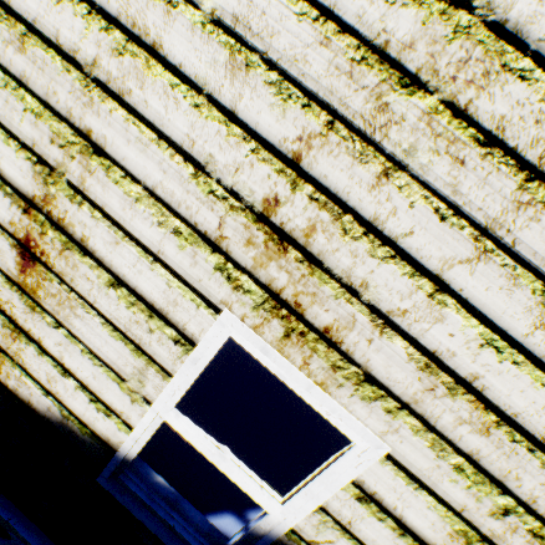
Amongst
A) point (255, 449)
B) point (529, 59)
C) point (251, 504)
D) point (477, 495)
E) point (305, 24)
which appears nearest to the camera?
point (529, 59)

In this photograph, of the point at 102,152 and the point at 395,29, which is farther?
the point at 102,152

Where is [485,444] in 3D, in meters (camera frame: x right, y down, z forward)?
(0.93, 0.76, 1.74)

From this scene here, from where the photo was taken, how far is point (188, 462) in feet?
13.8

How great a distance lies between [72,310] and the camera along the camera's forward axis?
222 centimetres

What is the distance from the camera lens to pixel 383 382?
1811mm

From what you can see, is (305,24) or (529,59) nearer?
(529,59)

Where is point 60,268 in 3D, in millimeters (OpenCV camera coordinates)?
(-1200, -19, 2179)

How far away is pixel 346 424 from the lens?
1.88 metres

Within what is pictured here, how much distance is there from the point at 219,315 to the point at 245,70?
1.07 meters

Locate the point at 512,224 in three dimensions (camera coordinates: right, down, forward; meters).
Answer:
(0.88, -0.17, 1.57)

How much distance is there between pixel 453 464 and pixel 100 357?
6.32 ft

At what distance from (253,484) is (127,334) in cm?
110

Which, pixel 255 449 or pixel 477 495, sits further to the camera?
pixel 255 449

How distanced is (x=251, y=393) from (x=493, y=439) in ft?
15.0

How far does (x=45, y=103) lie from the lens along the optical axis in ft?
6.58

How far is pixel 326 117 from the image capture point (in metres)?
1.68

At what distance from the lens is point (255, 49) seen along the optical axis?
1701mm

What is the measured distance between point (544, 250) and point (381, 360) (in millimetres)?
732

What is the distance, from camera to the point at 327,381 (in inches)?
74.1

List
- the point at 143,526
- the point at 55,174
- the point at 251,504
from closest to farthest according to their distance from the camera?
the point at 55,174 < the point at 143,526 < the point at 251,504

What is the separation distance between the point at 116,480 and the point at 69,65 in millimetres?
2417

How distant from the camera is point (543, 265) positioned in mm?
1572
